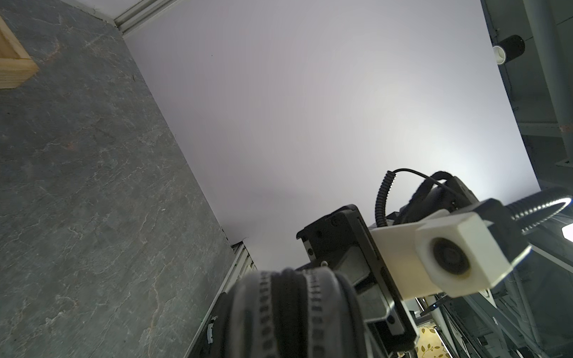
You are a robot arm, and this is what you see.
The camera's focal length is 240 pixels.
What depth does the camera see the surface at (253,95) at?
~70.4 centimetres.
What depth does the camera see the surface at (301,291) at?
~7.5 centimetres.
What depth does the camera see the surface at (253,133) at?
~72.8 centimetres.
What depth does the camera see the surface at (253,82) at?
~69.6 centimetres.
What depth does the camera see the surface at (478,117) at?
~69.6 centimetres.
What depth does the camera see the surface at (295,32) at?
~66.3 centimetres.
